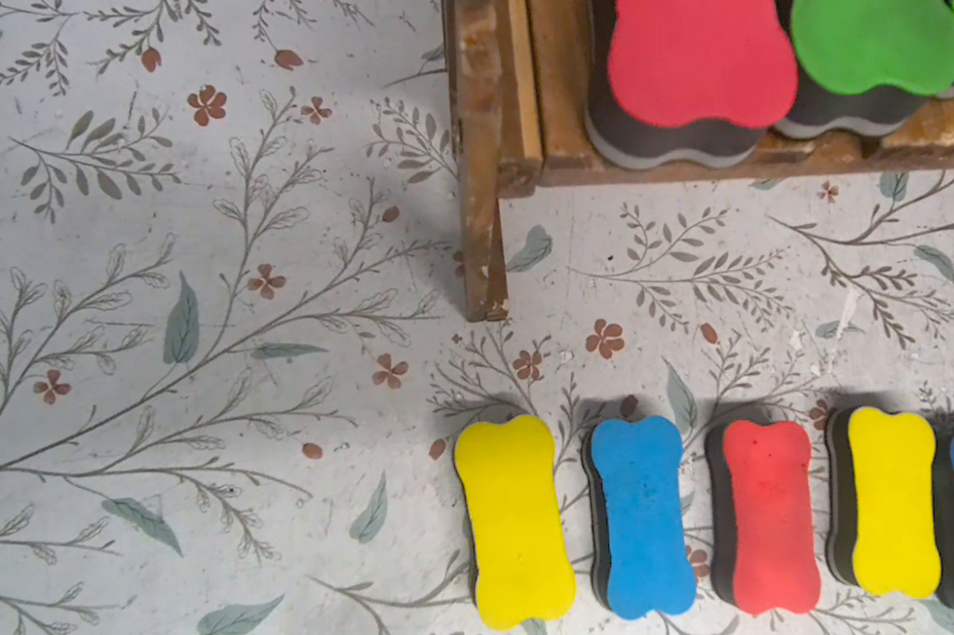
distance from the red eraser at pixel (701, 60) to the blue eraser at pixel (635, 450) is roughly 16.7 centimeters
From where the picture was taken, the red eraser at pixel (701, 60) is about 12.4 centimeters away.
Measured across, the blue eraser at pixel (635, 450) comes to 3.4 centimeters.
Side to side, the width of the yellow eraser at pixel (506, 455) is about 3.4 centimeters.
